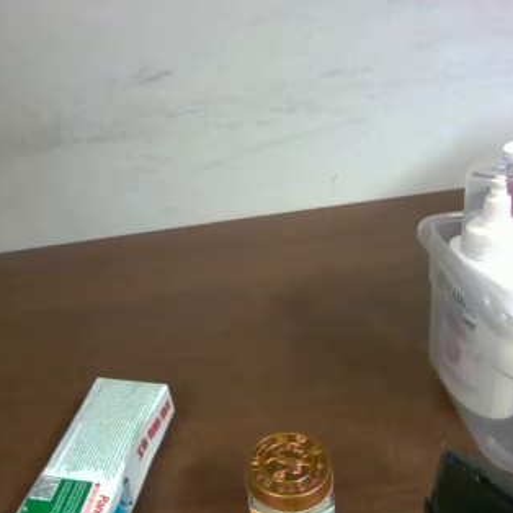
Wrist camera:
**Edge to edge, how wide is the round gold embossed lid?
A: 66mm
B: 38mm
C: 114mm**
B

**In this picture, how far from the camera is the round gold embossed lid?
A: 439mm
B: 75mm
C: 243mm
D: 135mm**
C

